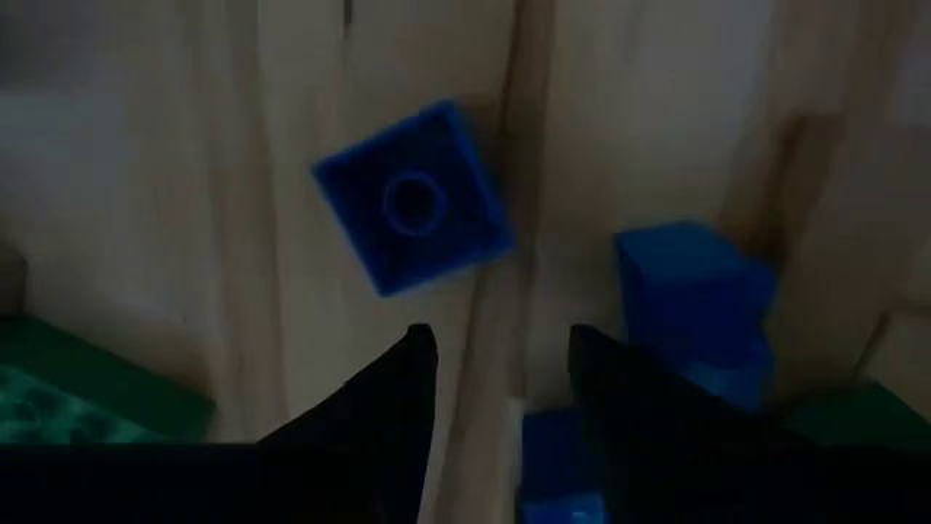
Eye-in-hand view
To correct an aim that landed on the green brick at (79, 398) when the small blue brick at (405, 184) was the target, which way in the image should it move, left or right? Right.
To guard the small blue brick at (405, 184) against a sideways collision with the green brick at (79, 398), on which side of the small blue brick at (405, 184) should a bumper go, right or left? Left.
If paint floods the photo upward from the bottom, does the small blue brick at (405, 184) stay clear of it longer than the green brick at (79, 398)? Yes.
